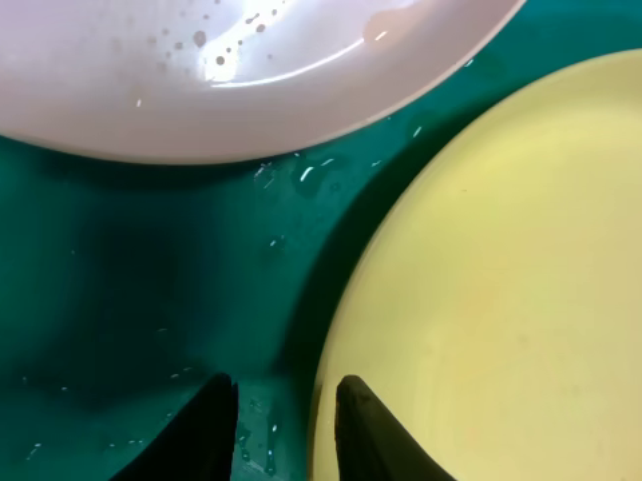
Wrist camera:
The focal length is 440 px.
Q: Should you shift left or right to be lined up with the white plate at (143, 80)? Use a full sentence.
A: Measured against the claw, the white plate at (143, 80) lies left.
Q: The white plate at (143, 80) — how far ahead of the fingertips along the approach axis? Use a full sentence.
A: The axial distance from the jaws to the white plate at (143, 80) is 1.4 inches.
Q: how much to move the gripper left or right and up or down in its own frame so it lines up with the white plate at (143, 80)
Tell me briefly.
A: You'd move 1.3 inches to the left and 2.4 inches up.
